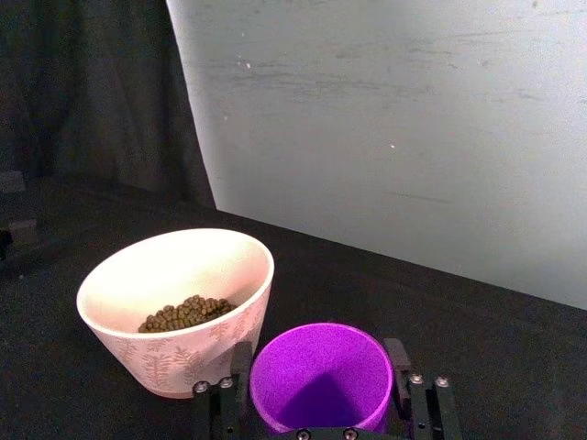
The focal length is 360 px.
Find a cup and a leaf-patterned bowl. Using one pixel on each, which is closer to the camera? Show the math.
Cup: pixel (323, 375), depth: about 16.4 cm
Leaf-patterned bowl: pixel (163, 269), depth: about 30.6 cm
Comparison: 16.4 < 30.6
Closer to the camera: cup
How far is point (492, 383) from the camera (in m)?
0.258
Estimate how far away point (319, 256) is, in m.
0.407
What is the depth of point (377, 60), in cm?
60.9
